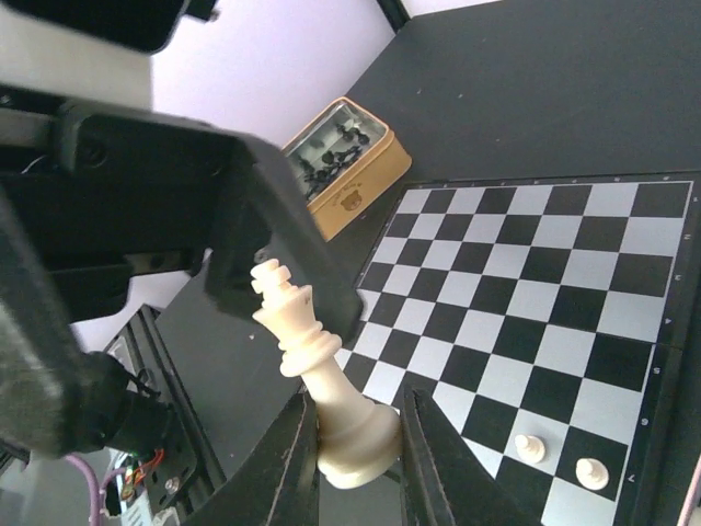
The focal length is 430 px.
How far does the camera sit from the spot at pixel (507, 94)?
495 millimetres
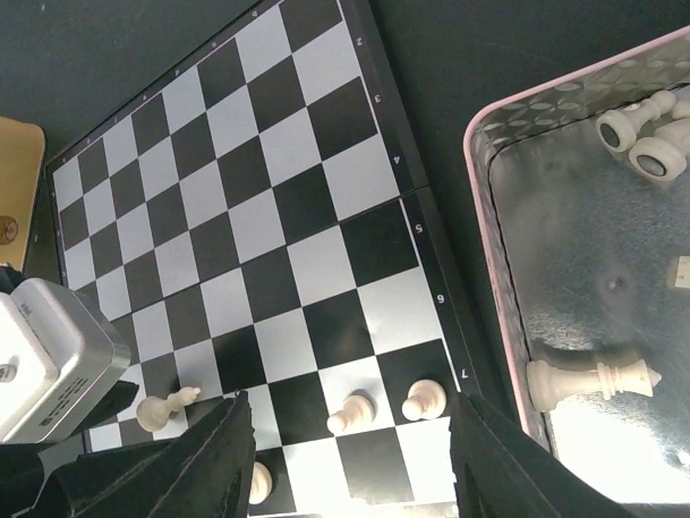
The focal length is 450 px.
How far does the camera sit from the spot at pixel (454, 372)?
181 millimetres
